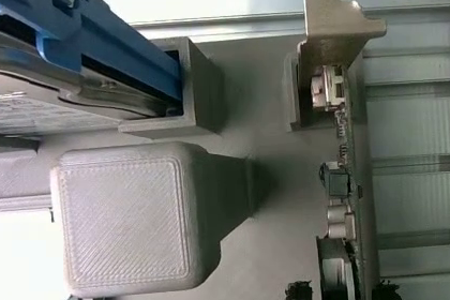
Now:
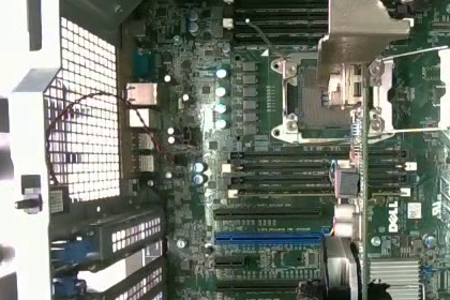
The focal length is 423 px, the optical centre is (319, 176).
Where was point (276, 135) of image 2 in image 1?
out of view
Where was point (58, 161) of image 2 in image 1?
out of view
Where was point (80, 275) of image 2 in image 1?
out of view
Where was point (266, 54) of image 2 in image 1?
out of view
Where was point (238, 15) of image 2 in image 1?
out of view
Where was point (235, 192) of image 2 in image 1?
out of view
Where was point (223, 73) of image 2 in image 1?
out of view
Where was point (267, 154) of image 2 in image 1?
out of view
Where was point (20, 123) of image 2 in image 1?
out of view
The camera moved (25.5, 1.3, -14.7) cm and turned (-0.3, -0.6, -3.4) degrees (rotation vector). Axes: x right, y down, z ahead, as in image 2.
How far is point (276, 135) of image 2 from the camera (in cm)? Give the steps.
In image 1: out of view, so can't triangulate
Estimated depth: about 35.0 cm
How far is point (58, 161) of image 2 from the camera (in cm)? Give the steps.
In image 1: out of view, so can't triangulate
Estimated depth: about 23.4 cm
